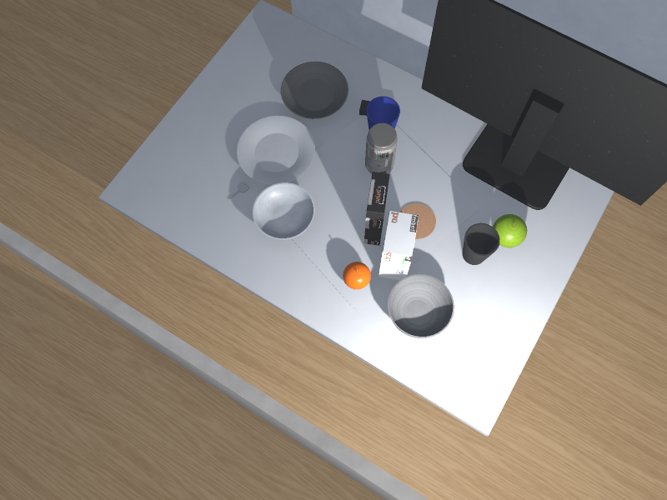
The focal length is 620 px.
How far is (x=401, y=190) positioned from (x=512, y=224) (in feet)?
0.878

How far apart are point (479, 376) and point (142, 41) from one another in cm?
198.1

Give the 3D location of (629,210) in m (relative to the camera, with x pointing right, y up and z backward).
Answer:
(1.062, 0.142, -2.232)

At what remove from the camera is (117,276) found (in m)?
2.182

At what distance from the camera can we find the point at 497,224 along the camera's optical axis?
4.496 ft

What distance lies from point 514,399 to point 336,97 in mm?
1136

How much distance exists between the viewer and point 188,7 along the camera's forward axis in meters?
2.588

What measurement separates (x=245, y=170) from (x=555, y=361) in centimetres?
123.8

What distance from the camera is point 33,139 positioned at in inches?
93.73

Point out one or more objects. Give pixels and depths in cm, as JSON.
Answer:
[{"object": "cup", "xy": [479, 243], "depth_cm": 140.1}, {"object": "plate", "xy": [276, 150], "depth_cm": 150.0}, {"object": "monitor", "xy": [546, 105], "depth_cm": 121.3}]

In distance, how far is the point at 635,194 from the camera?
4.311 ft

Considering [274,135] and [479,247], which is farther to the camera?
[274,135]

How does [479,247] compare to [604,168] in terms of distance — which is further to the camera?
[479,247]

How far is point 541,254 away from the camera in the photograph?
140.2cm

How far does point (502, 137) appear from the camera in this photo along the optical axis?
1496mm

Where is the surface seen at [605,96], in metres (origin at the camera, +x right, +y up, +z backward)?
(0.498, 0.281, -1.135)

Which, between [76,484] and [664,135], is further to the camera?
[76,484]

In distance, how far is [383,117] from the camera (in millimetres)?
1486
